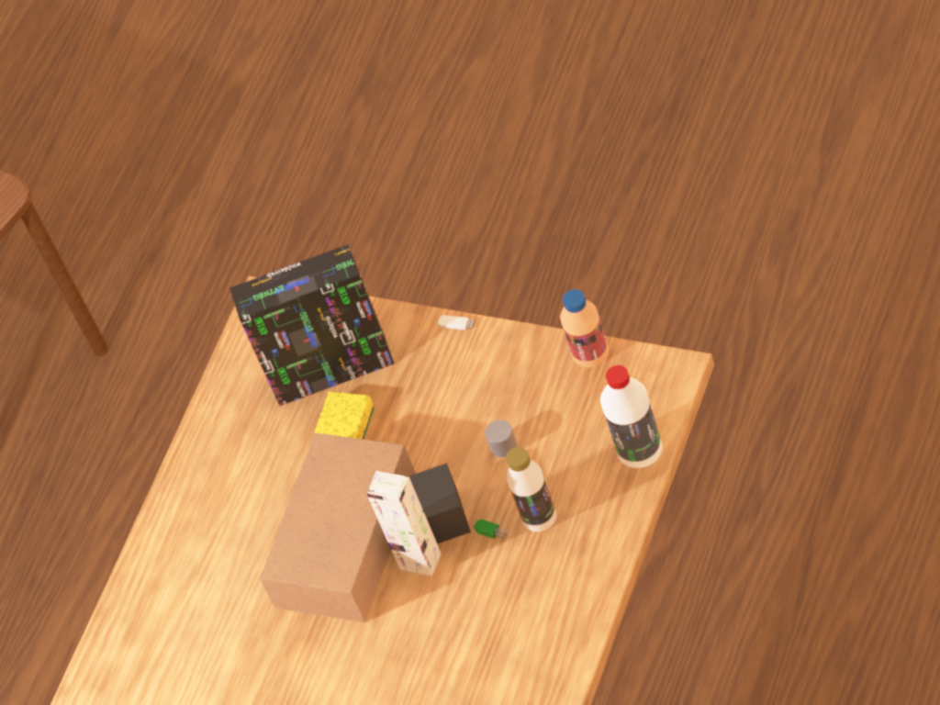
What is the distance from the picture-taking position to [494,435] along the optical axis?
4.186 meters

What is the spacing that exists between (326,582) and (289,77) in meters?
2.002

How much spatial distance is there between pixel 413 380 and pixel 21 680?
1.239 meters

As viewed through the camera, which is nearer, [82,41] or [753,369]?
[753,369]

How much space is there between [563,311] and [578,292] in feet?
0.125

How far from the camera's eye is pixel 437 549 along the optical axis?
13.533ft

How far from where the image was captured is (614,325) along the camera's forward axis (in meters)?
5.386

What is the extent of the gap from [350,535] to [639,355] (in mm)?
483

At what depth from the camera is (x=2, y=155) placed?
592.2 cm

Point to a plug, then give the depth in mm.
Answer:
(490, 529), 4129 mm

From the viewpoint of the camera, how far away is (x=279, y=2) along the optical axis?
5999mm

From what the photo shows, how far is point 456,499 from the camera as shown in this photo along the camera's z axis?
4103 millimetres

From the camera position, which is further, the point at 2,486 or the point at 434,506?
the point at 2,486

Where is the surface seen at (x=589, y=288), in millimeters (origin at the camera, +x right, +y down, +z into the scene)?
(209, -111, 5443)

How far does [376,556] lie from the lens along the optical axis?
13.498 feet

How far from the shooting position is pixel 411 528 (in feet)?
13.216

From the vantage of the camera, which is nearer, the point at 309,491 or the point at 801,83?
the point at 309,491

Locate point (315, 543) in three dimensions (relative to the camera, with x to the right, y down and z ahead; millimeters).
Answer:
(-203, 251, 4097)
